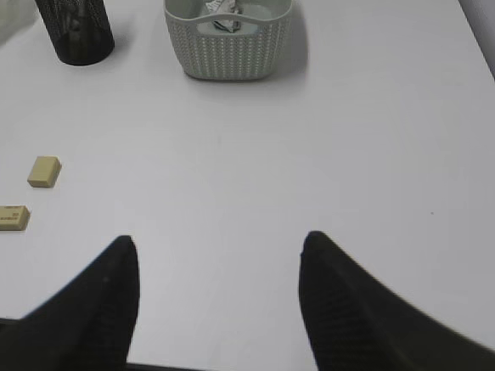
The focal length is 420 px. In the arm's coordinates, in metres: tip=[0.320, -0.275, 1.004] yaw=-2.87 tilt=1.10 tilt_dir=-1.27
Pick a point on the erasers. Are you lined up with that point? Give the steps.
Erasers: at (43, 171)
Going straight down, the gripper lands: below the image
Error right in the image ≈ -0.186 m
Error up in the image ≈ 0.217 m
Image right, in the arm's axes = (cos(yaw), sin(yaw)) = (cos(-2.87), sin(-2.87)) = (-0.963, -0.268)
Image up, in the arm's axes = (-sin(yaw), cos(yaw)) = (0.268, -0.963)
Move = error right × image right + error up × image up = -0.186 × (-0.963, -0.268) + 0.217 × (0.268, -0.963) = (0.237, -0.159) m
New position = tip + move = (0.320, -0.275) + (0.237, -0.159) = (0.557, -0.434) m
Length of the move = √(0.237² + (-0.159)²) = 0.285 m
Lined up (within 0.02 m)? 0.285 ≥ 0.02, so no
